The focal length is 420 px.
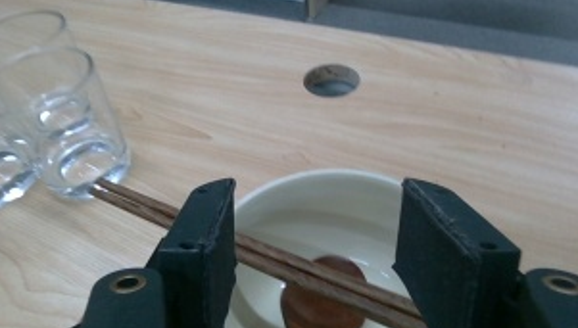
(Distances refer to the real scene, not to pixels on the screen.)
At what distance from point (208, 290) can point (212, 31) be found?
0.417m

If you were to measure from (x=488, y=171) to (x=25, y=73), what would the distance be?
32.5 cm

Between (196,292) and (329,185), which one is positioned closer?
(196,292)

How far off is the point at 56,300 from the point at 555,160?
1.114 feet

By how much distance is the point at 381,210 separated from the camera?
8.13 inches

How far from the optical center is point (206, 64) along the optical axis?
0.408 m

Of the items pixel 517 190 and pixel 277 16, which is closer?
pixel 517 190

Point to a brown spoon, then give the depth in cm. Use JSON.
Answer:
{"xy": [312, 311], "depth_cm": 18.6}

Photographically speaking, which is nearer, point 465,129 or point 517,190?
point 517,190

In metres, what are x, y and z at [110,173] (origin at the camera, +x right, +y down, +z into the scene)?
(-0.129, 0.007, 0.298)

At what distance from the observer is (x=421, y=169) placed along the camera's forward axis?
0.294m

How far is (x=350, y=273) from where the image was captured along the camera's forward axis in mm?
216

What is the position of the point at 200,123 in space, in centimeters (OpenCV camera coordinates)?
(-7.3, -3.3, 34.7)

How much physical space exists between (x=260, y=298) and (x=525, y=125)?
0.789 feet

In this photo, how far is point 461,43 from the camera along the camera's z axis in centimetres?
142.6

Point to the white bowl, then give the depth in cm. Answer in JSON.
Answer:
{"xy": [337, 206], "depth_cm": 21.4}

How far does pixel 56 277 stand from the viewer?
0.255 meters

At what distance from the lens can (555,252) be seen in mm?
243

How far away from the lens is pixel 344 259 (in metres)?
0.225
